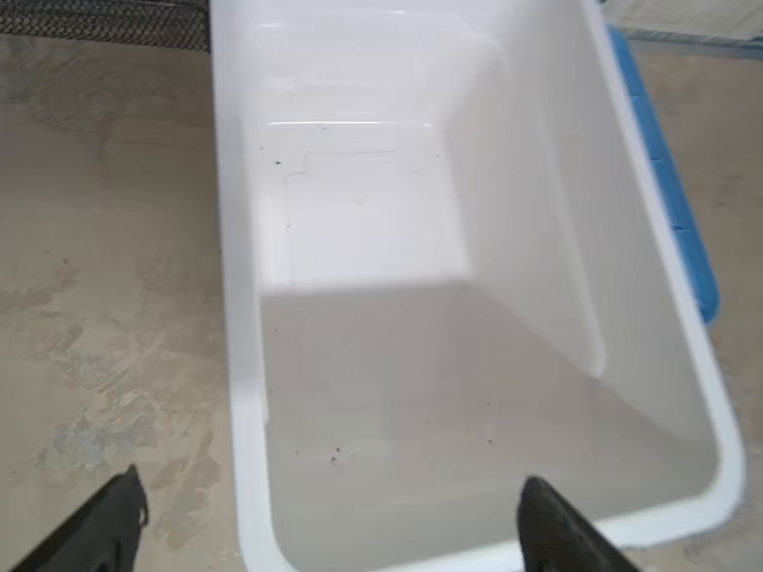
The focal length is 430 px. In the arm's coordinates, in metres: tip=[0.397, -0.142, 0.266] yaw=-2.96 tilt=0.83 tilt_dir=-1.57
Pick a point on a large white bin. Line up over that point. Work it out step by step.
Large white bin: pixel (233, 220)
Spot straight below the gripper: (265, 447)
Gap right in the picture ≈ -0.027 m
Gap up in the picture ≈ 0.093 m
Picture right, in the arm's axes = (cos(yaw), sin(yaw)) = (cos(-2.96), sin(-2.96)) = (-0.984, -0.181)
Picture up, in the arm's axes = (-sin(yaw), cos(yaw)) = (0.181, -0.984)
Move = gap right × picture right + gap up × picture up = -0.027 × (-0.984, -0.181) + 0.093 × (0.181, -0.984) = (0.043, -0.087) m
Target = tip + move = (0.397, -0.142) + (0.043, -0.087) = (0.440, -0.229) m
Distance to move = √(0.043² + (-0.087)²) = 0.097 m
Lined up already (within 0.02 m)? 0.097 ≥ 0.02, so no
